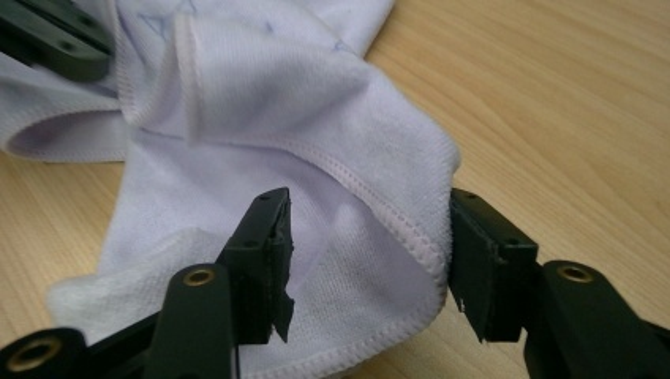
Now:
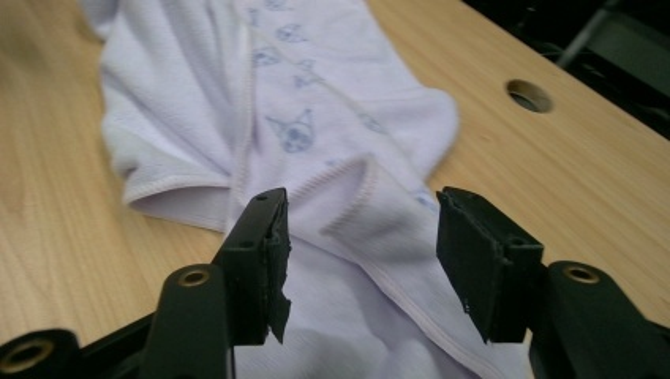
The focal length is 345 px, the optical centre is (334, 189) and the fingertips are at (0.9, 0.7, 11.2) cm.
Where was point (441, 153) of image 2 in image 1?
[380, 19]
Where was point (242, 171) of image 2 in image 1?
[127, 87]
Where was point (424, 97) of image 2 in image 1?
out of view
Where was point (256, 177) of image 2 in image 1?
[146, 88]
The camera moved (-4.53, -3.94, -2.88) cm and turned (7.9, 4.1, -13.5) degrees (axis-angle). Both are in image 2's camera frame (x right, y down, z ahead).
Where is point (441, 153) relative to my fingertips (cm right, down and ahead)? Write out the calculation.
Match in image 1: (380, 19)
Lens distortion: small
Corrected for the turn = (380, 19) rotated by (-7.9, -4.1, 13.5) degrees = (384, 87)
Shift in y = 87 - 153 = -66 px
Pixels from centre = 87 - 189 = -102 px
Depth = (focal length * move down - pixels from centre * move ahead) / shift = (345 * (-3.94) - (-102) * (-2.88)) / (-66) = (-1359.3 - 293.76) / (-66) = -1653.06 / (-66) = 25.0 cm
Right of the camera = (x - centre x) * depth / focal length = (441 - 334) * 25.0 / 345 = 7.8 cm
Down from the camera = (y - centre y) * depth / focal length = (153 - 189) * 25.0 / 345 = -2.6 cm
From the fingertips = (right, down, depth) - fingertips = (7.8, -2.6, 25.0) - (0.9, 0.7, 11.2) = (6.9, -3.3, 13.8) cm
If I closed now, would that point be between the fingertips? no
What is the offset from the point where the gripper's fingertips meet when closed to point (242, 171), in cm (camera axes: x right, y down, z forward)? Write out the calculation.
Match in image 1: (127, 87)
Lens distortion: small
Corrected for the turn = (127, 87) rotated by (-7.9, -4.1, 13.5) degrees = (126, 85)
Shift in x = 126 - 242 = -116 px
Pixels from centre = 126 - 334 = -208 px
Depth = (focal length * move right - pixels from centre * move ahead) / shift = (345 * (-4.53) - (-208) * (-2.88)) / (-116) = (-1562.85 - 599.04) / (-116) = -2161.89 / (-116) = 18.6 cm
Right of the camera = (x - centre x) * depth / focal length = (242 - 334) * 18.6 / 345 = -5.0 cm
Down from the camera = (y - centre y) * depth / focal length = (171 - 189) * 18.6 / 345 = -1.0 cm
From the fingertips = (right, down, depth) - fingertips = (-5.0, -1.0, 18.6) - (0.9, 0.7, 11.2) = (-5.9, -1.7, 7.4) cm
If I closed now, would that point be between the fingertips? no
